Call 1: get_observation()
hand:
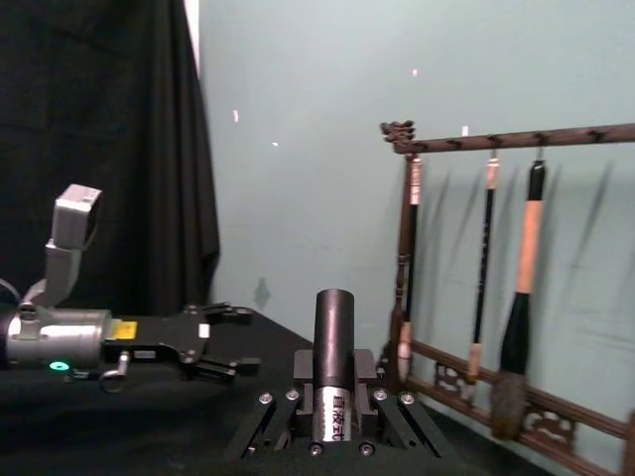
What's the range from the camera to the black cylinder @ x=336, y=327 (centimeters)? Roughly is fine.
16 centimetres
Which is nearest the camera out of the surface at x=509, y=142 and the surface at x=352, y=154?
the surface at x=509, y=142
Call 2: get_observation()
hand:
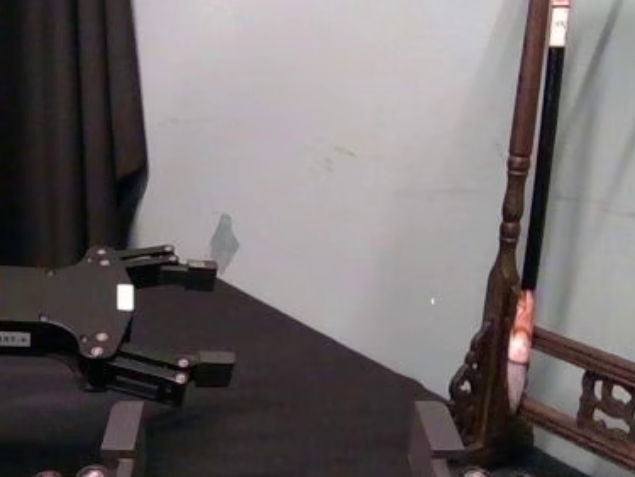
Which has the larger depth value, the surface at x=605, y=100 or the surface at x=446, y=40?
the surface at x=446, y=40
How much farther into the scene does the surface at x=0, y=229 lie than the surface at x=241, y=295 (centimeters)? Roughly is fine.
16 centimetres
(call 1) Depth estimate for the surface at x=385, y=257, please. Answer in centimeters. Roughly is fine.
58 centimetres
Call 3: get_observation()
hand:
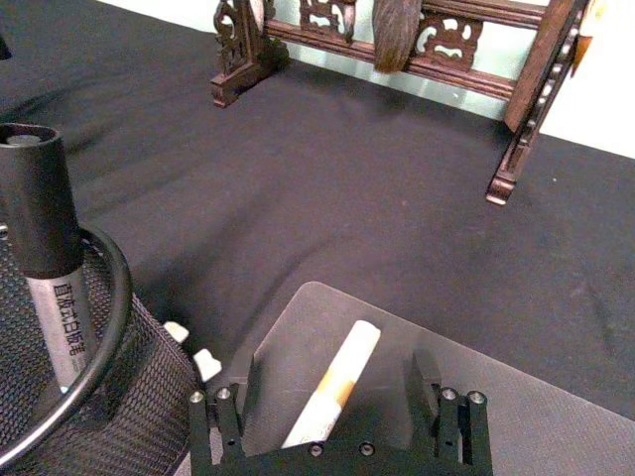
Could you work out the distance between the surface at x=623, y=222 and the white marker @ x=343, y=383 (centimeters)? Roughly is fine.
21 centimetres
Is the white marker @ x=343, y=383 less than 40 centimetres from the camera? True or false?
true
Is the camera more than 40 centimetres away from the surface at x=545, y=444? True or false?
false
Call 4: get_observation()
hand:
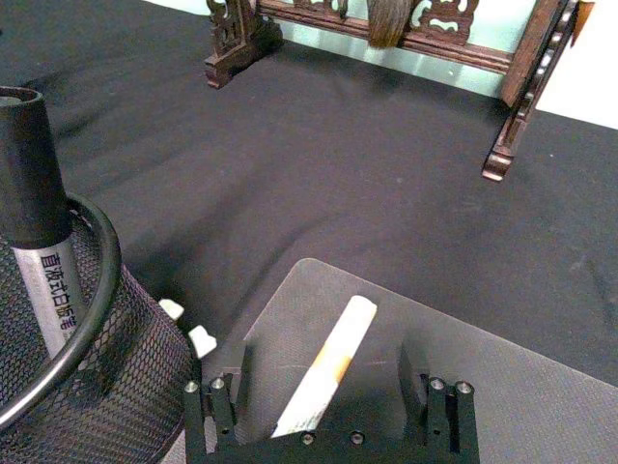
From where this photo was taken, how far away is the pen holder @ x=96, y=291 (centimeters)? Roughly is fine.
11 centimetres
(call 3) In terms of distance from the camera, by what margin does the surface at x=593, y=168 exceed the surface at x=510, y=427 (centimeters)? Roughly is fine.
11 centimetres
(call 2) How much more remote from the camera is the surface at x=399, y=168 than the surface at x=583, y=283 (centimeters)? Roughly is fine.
12 centimetres
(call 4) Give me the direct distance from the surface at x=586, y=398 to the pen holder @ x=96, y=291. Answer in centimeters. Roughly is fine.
20 centimetres
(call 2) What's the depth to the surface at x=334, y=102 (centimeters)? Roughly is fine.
63 centimetres
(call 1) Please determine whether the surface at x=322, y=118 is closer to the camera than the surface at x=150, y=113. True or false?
true
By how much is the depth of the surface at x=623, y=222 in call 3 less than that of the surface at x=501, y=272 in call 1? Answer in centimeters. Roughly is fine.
18 centimetres
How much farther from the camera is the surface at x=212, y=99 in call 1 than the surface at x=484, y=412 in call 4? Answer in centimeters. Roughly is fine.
85 centimetres
